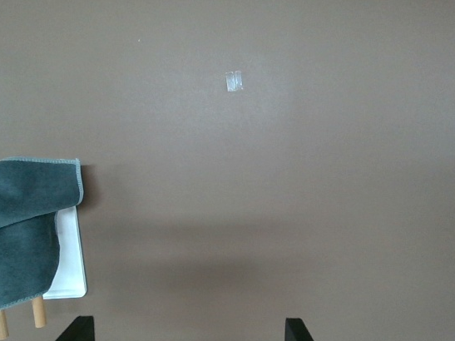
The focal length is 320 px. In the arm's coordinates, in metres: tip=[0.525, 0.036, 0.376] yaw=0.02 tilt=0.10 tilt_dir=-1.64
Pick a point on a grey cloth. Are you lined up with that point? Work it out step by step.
Grey cloth: at (13, 196)
Spot straight below the gripper: (207, 197)
Gap right in the picture ~ -0.252 m
Gap up in the picture ~ 0.027 m
Picture right, in the arm's axes = (cos(yaw), sin(yaw)) = (cos(0.02), sin(0.02)) = (1.000, 0.020)
Picture up, in the arm's axes = (-sin(yaw), cos(yaw)) = (-0.020, 1.000)
Move = gap right * picture right + gap up * picture up = -0.252 * (1.000, 0.020) + 0.027 * (-0.020, 1.000) = (-0.253, 0.022) m
Goal = tip + move = (0.525, 0.036) + (-0.253, 0.022) = (0.272, 0.058) m
Length of the move = sqrt((-0.253)**2 + 0.022**2) = 0.254 m
Lined up (within 0.02 m)? 0.254 >= 0.02, so no
